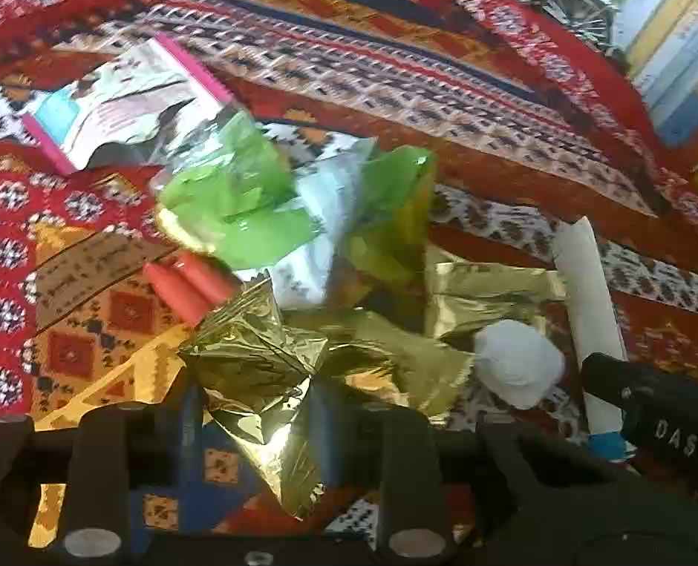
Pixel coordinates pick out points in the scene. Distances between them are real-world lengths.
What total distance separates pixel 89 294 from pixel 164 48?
12.7 cm

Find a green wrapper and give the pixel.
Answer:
(240, 205)

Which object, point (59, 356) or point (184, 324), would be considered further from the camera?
point (184, 324)

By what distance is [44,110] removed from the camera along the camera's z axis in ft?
0.699

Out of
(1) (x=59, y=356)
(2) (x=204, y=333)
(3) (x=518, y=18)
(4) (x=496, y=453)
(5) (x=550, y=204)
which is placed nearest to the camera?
(4) (x=496, y=453)

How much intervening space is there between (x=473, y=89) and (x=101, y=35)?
23.1 cm

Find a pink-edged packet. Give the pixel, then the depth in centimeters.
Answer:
(121, 108), 20.5 centimeters

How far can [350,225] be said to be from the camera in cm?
21.2

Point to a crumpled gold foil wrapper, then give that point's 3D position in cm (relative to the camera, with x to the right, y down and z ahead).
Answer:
[269,375], at (-2.0, 2.4, 14.3)

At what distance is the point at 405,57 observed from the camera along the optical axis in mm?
331

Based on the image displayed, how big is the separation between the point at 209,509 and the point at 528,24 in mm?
400

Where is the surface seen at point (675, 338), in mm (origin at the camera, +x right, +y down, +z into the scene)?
(211, 38, 310)

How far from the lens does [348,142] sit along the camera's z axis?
27.3 centimetres

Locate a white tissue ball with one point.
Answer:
[518, 364]

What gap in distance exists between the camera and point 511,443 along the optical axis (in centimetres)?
9.1

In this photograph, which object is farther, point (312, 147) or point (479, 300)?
point (312, 147)

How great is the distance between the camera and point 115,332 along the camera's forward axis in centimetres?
19.3

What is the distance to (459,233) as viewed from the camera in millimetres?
271

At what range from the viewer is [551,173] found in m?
0.329

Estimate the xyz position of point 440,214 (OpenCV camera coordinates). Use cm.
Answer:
(4.6, -3.3, 27.3)

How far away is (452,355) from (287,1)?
247 mm
